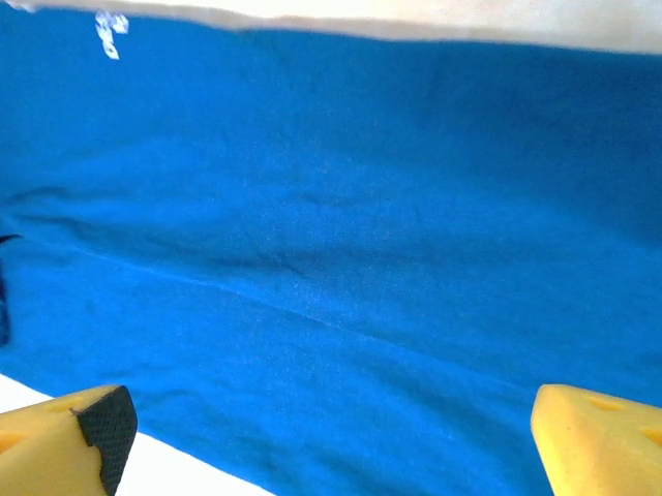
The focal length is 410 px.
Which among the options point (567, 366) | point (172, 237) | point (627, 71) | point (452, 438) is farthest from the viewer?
point (172, 237)

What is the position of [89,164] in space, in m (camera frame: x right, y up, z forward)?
(-0.128, 0.046, 0.213)

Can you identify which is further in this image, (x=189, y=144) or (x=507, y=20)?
(x=189, y=144)

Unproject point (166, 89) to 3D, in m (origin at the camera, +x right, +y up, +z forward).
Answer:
(-0.076, 0.075, 0.187)

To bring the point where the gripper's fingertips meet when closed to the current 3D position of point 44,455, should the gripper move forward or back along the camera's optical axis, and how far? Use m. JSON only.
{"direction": "back", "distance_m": 0.026}

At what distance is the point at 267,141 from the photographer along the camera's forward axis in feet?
0.573

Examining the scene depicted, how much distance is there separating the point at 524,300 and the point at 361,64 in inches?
4.26

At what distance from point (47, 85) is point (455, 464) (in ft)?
0.906

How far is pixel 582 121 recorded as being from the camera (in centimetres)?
13.3

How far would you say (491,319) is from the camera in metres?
0.157

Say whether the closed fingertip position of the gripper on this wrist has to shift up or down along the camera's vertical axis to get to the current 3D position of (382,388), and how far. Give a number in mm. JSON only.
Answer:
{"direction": "down", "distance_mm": 25}

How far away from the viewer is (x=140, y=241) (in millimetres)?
210

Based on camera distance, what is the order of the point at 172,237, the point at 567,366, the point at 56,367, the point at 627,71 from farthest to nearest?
the point at 56,367, the point at 172,237, the point at 567,366, the point at 627,71

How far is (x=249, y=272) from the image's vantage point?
18.9 centimetres

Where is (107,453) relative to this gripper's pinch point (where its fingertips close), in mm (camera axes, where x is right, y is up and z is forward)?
(-48, -7, -9)

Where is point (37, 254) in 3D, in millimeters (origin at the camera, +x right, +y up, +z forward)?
(-178, -1, 244)

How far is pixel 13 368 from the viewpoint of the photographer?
11.08 inches

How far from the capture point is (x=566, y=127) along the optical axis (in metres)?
0.135

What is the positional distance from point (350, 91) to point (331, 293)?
0.273 ft

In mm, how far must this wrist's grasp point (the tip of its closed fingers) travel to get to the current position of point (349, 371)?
93

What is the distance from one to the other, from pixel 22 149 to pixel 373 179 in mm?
208

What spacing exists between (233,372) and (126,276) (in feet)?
0.262

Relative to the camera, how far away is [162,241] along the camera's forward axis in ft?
0.672

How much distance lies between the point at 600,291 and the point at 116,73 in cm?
22.9

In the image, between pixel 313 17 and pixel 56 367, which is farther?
pixel 56 367

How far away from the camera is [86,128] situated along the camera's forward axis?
0.210 m
